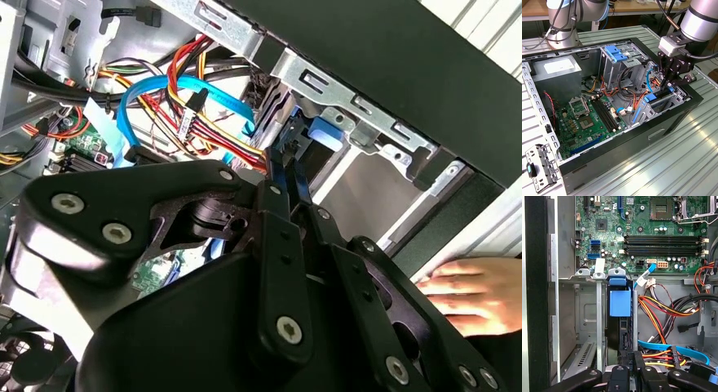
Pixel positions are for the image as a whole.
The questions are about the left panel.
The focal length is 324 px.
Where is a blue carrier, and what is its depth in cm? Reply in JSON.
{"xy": [325, 131], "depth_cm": 14.9}
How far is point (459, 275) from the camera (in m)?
0.381
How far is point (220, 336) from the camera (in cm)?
6.5
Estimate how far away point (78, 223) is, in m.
0.066
